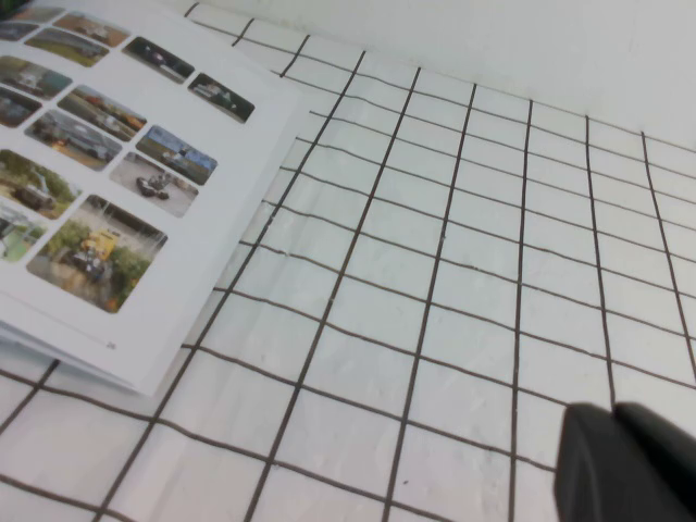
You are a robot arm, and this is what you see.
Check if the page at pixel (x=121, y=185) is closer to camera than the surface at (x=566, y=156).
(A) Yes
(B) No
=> (A) Yes
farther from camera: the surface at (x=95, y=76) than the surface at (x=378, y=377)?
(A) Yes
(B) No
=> (A) Yes
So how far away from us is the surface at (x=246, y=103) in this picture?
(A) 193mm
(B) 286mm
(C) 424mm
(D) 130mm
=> (C) 424mm
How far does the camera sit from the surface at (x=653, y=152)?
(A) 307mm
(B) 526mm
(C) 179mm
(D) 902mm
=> (B) 526mm
